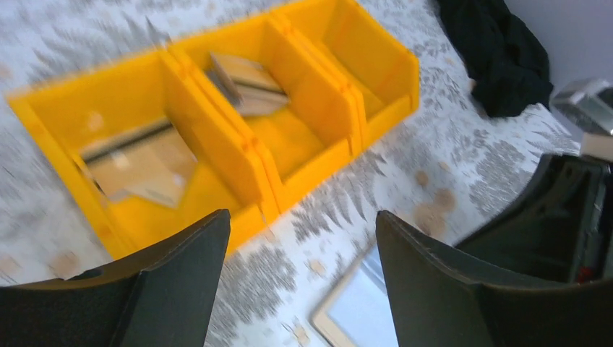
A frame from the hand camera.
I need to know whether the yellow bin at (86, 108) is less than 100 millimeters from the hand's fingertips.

no

